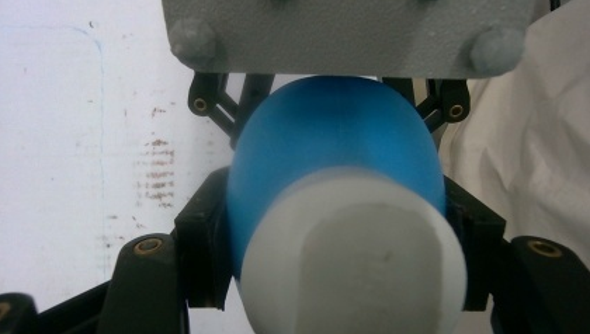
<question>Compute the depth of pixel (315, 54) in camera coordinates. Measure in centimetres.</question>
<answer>Roughly 6.4 cm</answer>
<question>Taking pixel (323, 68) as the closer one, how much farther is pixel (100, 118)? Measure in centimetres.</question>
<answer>Roughly 25.1 cm</answer>
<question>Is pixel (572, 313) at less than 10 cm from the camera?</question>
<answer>Yes</answer>
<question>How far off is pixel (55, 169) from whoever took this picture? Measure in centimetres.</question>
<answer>Roughly 31.9 cm</answer>
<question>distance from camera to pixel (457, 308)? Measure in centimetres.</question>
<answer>Roughly 6.0 cm</answer>
